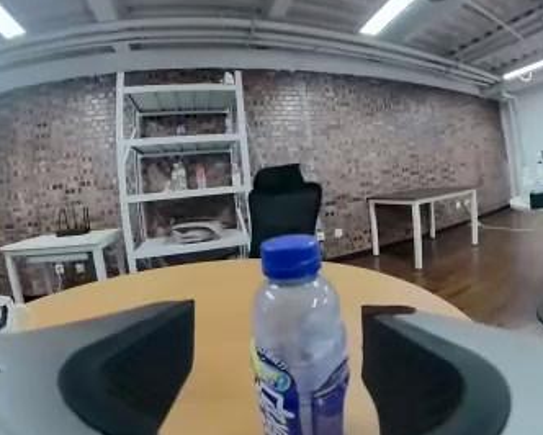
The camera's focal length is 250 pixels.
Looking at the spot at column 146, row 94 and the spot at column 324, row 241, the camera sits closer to the spot at column 146, row 94.
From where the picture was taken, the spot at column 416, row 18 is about 2.00 m away.
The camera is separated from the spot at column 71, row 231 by 1.67 m.
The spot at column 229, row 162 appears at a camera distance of 2.41 m.
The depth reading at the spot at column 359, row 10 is 2.14 m.
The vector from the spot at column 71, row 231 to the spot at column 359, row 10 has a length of 3.58 m.
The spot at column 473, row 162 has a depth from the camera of 3.45 m.
